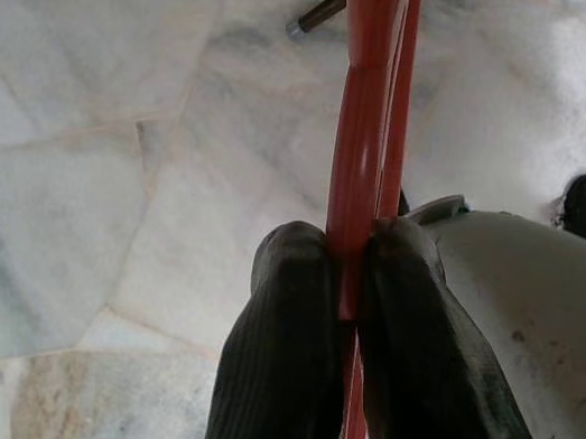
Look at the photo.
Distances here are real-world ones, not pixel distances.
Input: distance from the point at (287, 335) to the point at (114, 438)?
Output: 0.779 m.
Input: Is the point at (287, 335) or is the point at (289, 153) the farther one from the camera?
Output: The point at (289, 153).
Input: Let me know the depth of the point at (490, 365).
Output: 0.062 m.
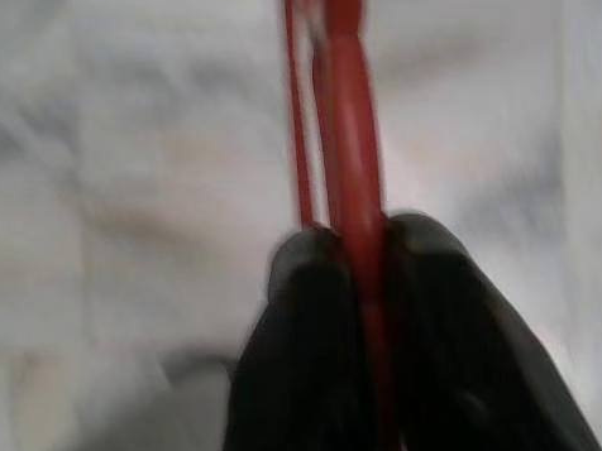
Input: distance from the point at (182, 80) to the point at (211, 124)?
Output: 0.068 m.
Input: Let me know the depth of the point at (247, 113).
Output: 0.627 m.
